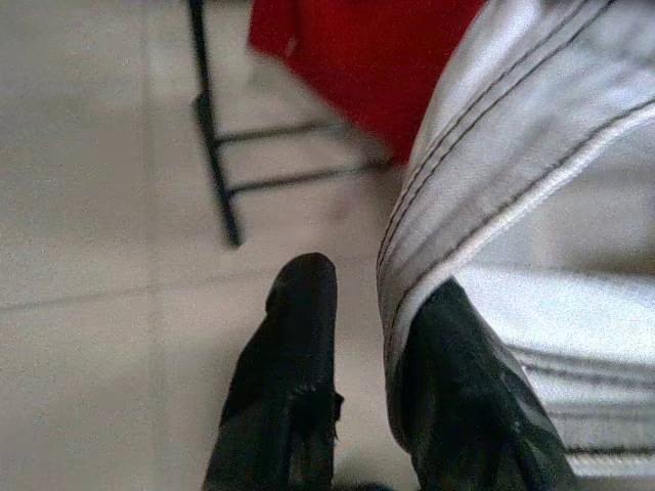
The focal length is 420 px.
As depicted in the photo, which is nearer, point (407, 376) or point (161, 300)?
point (407, 376)

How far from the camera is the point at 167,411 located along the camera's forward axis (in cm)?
61.2

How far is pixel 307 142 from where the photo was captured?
0.89m

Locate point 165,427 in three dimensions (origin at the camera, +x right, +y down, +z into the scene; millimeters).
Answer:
(-240, 264, 601)

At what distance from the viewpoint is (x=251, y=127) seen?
0.88m

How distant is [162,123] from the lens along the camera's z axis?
85.2 cm

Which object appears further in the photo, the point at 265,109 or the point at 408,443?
the point at 265,109

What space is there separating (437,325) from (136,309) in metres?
0.71

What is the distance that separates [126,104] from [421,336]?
3.138 ft

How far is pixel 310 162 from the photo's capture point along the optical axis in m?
0.87

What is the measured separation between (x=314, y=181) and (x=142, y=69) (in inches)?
18.20

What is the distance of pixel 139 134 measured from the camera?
2.737ft

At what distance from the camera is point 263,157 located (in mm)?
854

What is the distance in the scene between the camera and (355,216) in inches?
32.59

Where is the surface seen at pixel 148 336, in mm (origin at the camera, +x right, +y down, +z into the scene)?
(-290, 145, 663)

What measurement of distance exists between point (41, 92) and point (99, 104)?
0.12 m

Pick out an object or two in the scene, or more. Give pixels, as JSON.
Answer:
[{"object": "tiled floor", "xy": [102, 204]}]
